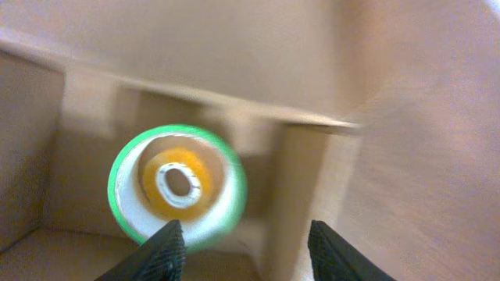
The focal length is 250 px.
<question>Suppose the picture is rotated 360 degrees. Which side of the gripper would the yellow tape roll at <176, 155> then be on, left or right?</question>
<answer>Left.</answer>
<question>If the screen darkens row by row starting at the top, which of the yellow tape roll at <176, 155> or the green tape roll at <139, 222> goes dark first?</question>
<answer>The yellow tape roll.</answer>
